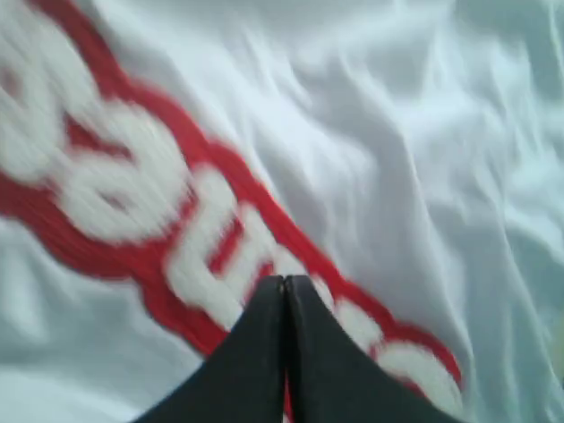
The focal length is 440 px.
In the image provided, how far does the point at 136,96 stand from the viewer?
19.8 centimetres

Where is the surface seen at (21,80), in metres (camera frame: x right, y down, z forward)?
(-0.104, -0.052, 0.174)

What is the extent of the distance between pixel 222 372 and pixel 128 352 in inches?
4.81

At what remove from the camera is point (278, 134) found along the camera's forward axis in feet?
0.765

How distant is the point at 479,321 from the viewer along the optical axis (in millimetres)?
283

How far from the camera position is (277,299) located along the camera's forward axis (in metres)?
0.101

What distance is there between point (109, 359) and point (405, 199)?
7.11 inches

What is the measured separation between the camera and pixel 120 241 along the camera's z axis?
185 mm

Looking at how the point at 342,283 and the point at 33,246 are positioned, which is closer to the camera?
the point at 33,246

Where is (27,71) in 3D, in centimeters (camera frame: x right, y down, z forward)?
(-10.2, -5.6, 17.6)

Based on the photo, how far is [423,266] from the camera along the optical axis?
0.269 metres

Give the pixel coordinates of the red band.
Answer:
(193, 147)

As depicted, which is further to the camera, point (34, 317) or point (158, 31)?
point (158, 31)

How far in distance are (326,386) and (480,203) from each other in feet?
0.854

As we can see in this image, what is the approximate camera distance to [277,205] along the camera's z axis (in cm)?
22.7

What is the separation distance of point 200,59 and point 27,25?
74 millimetres

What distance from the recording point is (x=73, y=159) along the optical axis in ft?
0.595

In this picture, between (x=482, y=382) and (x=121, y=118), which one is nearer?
(x=121, y=118)
